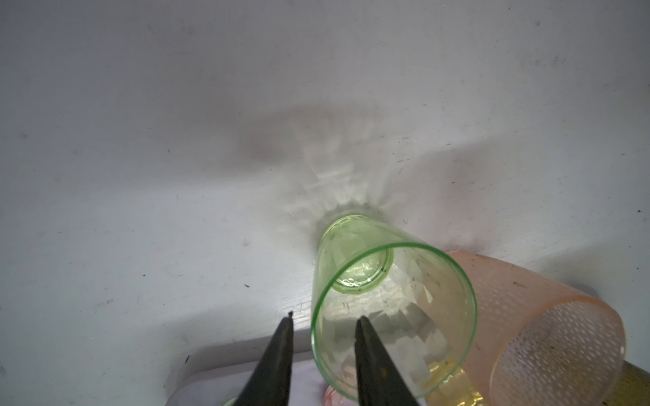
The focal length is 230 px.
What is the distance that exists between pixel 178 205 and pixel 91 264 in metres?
0.069

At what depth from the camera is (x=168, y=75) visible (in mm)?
139

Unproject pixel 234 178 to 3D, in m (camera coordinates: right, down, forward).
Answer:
(-0.060, -0.012, 0.153)

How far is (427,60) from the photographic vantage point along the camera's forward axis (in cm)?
15.2

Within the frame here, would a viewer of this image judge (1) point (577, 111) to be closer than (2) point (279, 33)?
No

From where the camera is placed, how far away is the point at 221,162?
0.151m

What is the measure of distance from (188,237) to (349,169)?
0.390 feet

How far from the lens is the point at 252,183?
155 millimetres

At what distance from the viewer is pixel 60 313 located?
0.512ft

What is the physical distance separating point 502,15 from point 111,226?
29.0 centimetres

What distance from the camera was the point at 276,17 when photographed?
13.9 cm

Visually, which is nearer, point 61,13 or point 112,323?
point 61,13

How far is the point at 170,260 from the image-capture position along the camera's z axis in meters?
0.157

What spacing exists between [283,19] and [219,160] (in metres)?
0.091

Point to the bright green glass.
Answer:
[393,309]

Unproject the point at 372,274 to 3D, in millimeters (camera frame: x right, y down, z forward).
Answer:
(37, 54, 174)

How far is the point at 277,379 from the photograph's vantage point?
65 mm

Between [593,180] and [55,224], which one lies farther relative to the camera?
[593,180]
